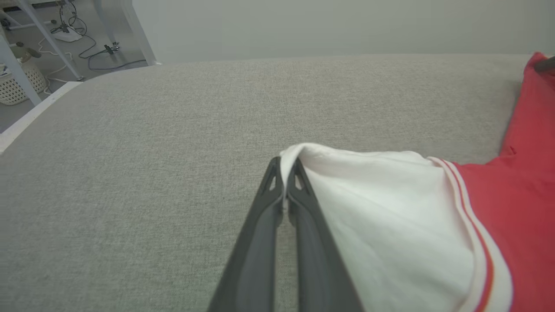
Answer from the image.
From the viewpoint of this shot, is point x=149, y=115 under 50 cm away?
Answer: Yes
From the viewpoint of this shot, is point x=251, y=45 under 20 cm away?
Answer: No
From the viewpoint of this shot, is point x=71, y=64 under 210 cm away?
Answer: Yes
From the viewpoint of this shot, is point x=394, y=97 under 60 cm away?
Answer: Yes
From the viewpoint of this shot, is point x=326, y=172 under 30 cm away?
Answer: Yes
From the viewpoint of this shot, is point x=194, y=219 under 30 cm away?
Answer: Yes
